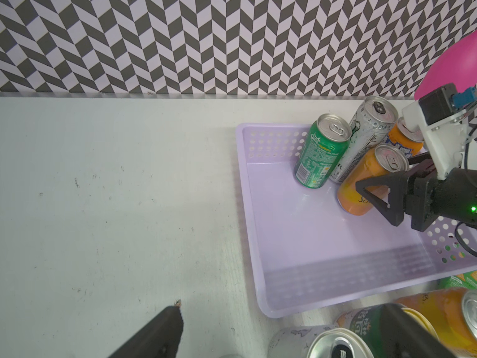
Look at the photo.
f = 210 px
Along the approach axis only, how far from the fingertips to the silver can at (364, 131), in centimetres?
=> The remaining forward travel before the fingers are even with the silver can at (364, 131) is 24.9cm.
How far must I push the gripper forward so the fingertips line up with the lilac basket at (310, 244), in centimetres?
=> Projected onto the approach axis, the distance from the fingertips to the lilac basket at (310, 244) comes to 20.4cm.
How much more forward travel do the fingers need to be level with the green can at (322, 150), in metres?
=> Looking down the gripper's axis, the fingertips are behind the green can at (322, 150) by 0.240m.
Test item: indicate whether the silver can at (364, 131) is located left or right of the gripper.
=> In this image, the silver can at (364, 131) sits on the gripper's right.
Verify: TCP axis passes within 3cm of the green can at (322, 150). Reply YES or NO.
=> NO.
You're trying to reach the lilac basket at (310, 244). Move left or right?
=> To reach the lilac basket at (310, 244), the hand has to go right.
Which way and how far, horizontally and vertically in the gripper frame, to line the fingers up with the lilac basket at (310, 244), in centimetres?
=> To line the gripper up with the lilac basket at (310, 244) in its own frame, it should move 6.5cm right and 13.6cm down.
